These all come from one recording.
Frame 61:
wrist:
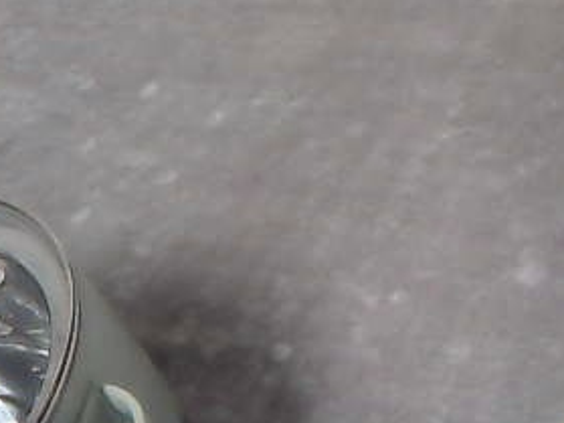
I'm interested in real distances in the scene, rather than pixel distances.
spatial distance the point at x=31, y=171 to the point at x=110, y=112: 0.076m.
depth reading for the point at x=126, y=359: 0.407m.
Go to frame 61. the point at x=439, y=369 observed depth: 0.467m.
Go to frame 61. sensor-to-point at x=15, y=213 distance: 0.428m.
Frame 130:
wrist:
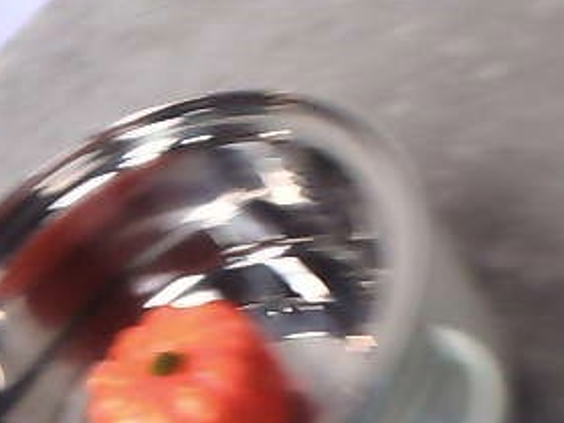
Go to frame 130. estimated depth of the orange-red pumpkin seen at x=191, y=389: 0.357m.
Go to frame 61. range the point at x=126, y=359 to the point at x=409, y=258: 0.192m.
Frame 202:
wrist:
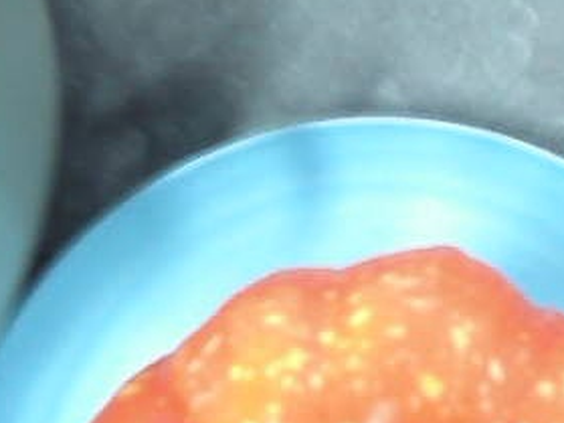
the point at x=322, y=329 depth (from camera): 0.102m.
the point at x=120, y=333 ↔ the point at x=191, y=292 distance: 0.021m.
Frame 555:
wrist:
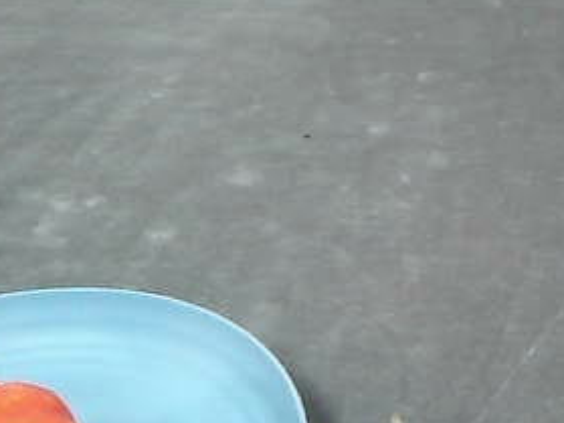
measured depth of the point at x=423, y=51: 0.619m.
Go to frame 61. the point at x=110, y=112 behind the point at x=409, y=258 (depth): 0.203m.
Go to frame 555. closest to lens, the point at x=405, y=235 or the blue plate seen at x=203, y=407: The blue plate seen at x=203, y=407.
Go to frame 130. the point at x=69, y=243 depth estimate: 0.449m.
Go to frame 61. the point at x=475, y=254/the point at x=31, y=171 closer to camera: The point at x=475, y=254.
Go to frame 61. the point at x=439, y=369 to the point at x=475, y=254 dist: 0.082m.
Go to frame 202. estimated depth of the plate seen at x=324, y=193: 0.244m.
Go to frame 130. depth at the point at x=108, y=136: 0.435m.
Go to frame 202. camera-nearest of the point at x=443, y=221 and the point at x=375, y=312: The point at x=375, y=312.
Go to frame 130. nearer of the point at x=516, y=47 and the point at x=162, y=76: The point at x=516, y=47.
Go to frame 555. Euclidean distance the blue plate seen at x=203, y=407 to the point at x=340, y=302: 0.082m.
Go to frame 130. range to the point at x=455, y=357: 0.304m.
